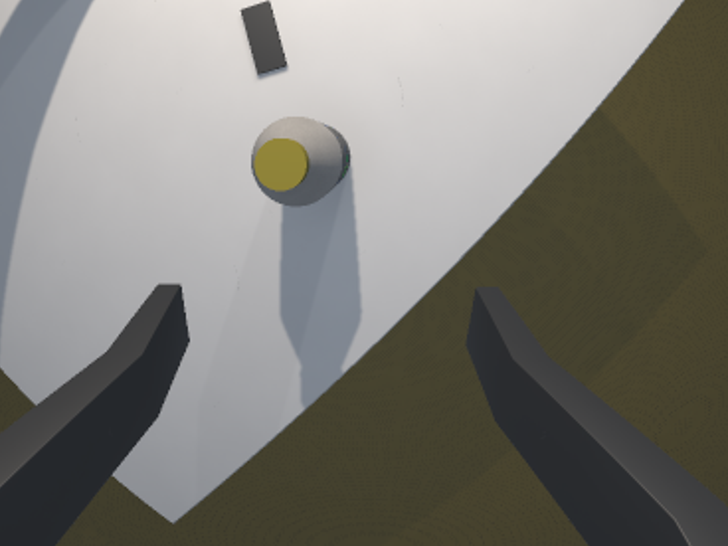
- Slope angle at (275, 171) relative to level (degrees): 0
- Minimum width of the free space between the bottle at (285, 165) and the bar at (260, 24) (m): 0.06
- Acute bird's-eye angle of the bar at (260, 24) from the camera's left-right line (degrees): 76
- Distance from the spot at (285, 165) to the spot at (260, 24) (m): 0.21
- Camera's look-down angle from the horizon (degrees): 75
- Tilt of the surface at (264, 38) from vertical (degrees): 90
